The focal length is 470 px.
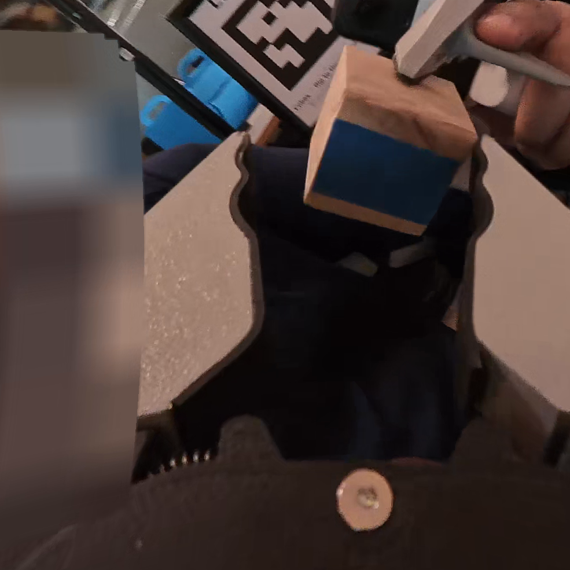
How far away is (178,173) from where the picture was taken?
423mm

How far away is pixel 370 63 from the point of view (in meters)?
0.125

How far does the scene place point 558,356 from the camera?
67mm

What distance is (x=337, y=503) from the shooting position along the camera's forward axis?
0.056 metres

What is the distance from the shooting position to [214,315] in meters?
0.081

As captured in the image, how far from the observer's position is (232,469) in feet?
0.197

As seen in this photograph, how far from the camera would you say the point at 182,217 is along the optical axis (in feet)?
0.329

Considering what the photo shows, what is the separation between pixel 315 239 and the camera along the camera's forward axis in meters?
0.448
